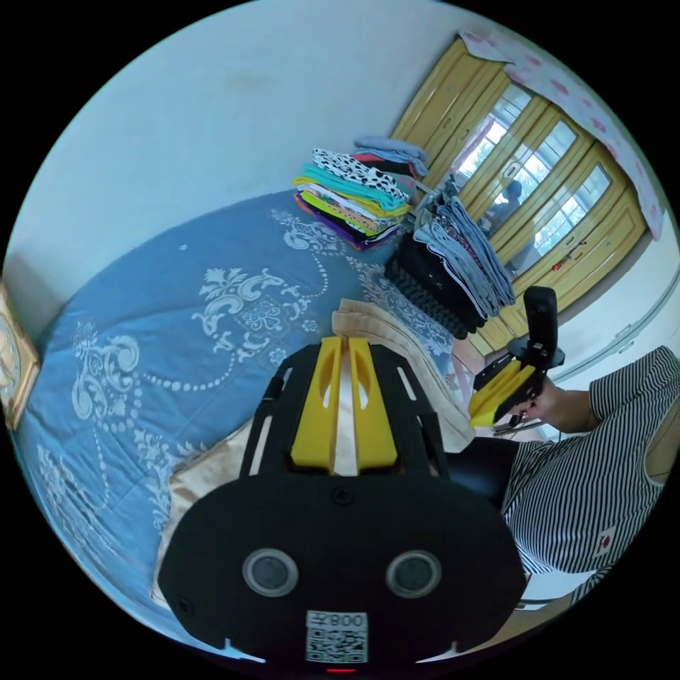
Query: Next, the distance between the spot at pixel 327,241 and the spot at pixel 304,175. In centimeters, please. Leave out the unit.
Result: 38.0
Query: Next, the distance between the spot at pixel 210,458 and the spot at pixel 249,235. In centimeters, please. Leave out the unit.
Result: 85.4
Query: Next, the distance between the spot at pixel 386,285 and the spot at pixel 233,232. In centimeters, please. Leave out the unit.
Result: 75.1
Query: Are the camera and the spot at pixel 304,175 separated by more than 200 centimetres? True or false?
Result: False
Query: Find the distance between the spot at pixel 386,285 and the camera. In centimeters, please. Leave out the unit.
Result: 92.3
